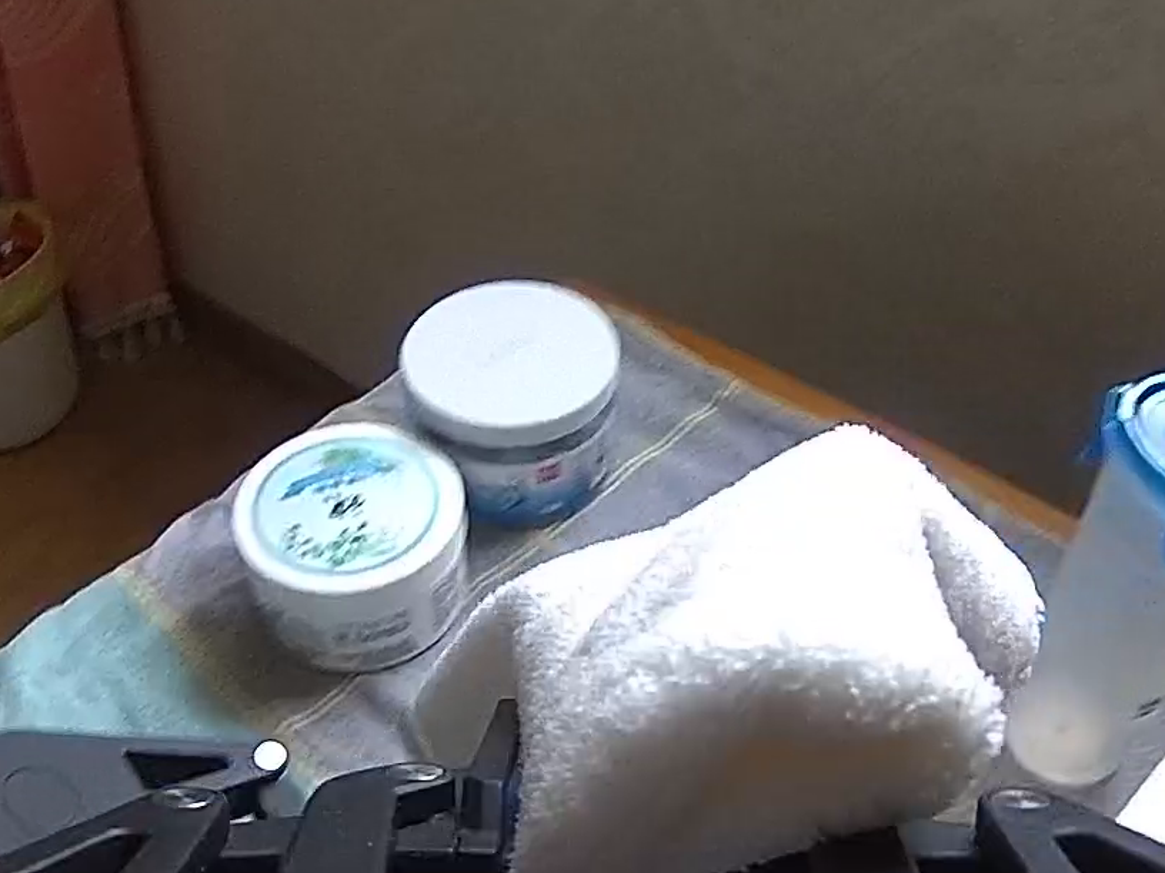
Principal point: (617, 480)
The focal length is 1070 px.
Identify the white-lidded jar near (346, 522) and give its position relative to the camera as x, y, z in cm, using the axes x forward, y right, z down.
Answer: (42.9, -10.3, 1.6)
